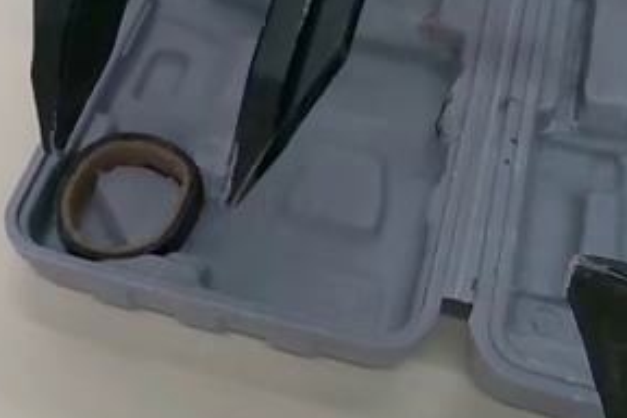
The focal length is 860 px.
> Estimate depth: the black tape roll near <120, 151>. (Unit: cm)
approx. 25.3 cm
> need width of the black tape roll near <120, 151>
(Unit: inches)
approx. 1.6 in
